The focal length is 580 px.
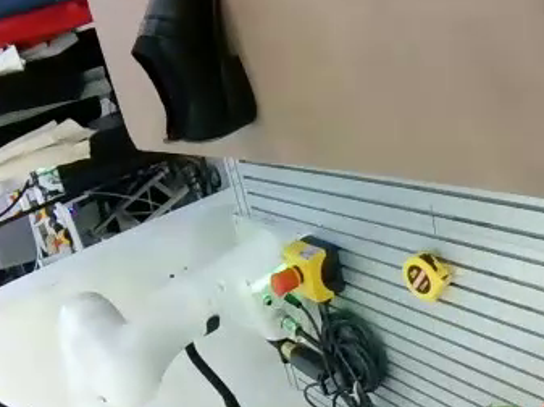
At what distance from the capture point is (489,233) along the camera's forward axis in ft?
1.990

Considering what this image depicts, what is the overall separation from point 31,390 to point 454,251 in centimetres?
155.6

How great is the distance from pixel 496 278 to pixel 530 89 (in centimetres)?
32.9

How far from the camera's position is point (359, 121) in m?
0.506

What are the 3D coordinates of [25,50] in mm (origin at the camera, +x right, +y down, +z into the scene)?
(-786, -493, 1717)

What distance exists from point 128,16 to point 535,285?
2.273 feet

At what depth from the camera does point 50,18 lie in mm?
1722

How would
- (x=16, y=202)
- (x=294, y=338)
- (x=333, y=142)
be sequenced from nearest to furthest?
(x=333, y=142) → (x=294, y=338) → (x=16, y=202)

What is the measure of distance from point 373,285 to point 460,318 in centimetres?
16.9

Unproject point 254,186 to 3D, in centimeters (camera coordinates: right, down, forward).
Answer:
(-3.2, -3.1, 104.3)

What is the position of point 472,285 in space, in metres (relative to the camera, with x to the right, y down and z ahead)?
(0.235, 0.094, 0.658)

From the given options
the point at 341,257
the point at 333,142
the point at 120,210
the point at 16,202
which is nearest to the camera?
the point at 333,142

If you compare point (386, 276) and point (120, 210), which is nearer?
point (386, 276)

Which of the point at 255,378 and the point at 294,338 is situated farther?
the point at 255,378

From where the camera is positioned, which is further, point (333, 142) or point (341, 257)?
point (341, 257)

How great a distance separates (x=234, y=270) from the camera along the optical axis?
3.178 ft

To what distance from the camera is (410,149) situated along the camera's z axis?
463 millimetres

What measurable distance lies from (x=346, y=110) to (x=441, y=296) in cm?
31.9

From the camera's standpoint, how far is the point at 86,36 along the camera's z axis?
1860 millimetres

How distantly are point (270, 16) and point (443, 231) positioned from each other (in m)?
0.318

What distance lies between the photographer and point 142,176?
3.765 metres

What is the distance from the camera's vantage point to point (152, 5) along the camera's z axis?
1.987ft

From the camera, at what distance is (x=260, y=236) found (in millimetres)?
1024
